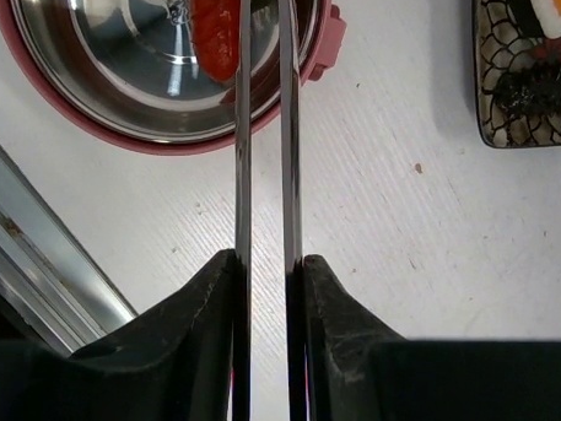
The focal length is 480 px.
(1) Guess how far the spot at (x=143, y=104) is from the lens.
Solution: Approx. 10.5 inches.
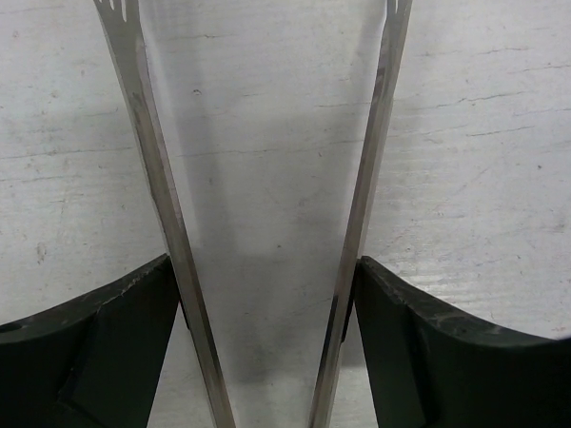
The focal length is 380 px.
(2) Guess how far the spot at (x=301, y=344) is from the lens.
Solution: Approx. 6.1 inches.
